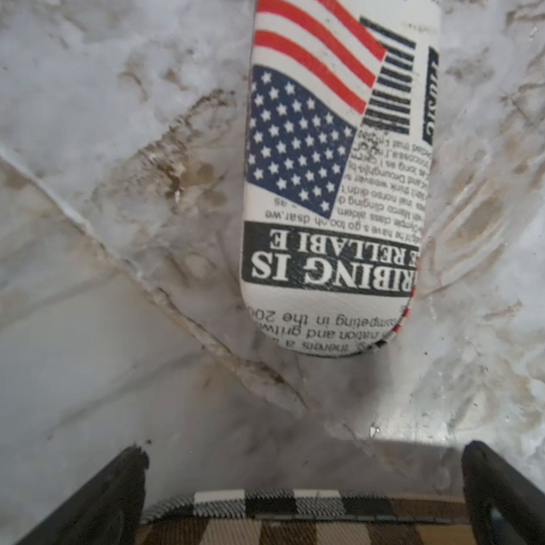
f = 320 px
> Give the sideways, vertical and forward/back distances from the fingertips to the plaid case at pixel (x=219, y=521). Report lengths in inches. Digits only. Use signs: + is right and up and forward.
-1.1, -1.0, -0.1
